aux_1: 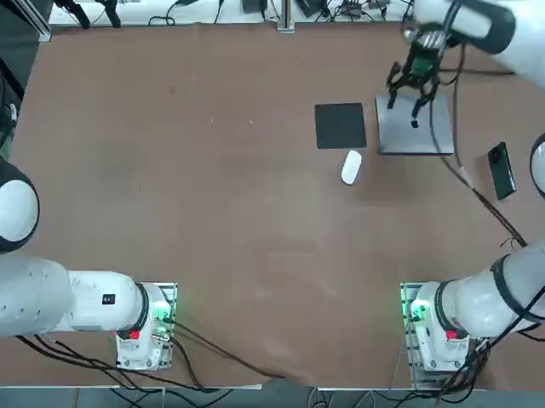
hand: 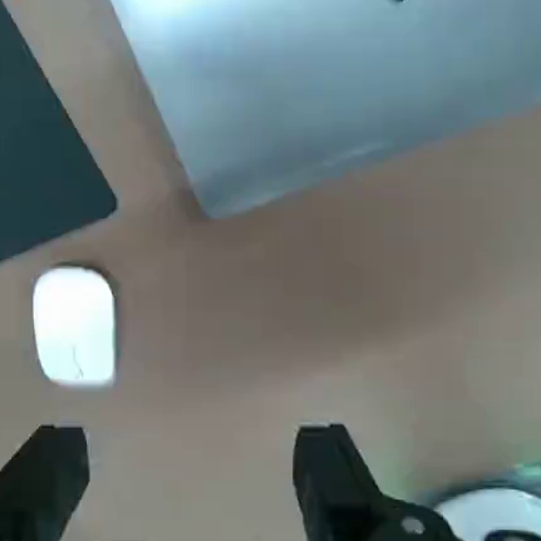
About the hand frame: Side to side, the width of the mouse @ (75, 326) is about 6.3 cm.
